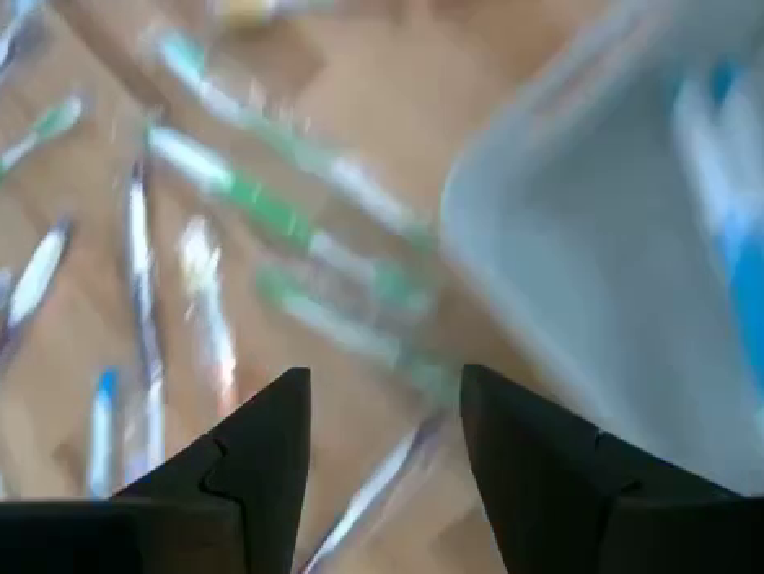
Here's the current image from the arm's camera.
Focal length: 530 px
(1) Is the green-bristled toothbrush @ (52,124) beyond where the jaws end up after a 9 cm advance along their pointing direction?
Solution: Yes.
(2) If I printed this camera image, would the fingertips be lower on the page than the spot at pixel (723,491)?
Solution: No.
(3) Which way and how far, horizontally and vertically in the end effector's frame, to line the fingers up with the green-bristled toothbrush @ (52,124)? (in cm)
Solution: 18.4 left and 4.0 up
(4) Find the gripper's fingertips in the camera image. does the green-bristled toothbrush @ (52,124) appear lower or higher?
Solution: Higher.
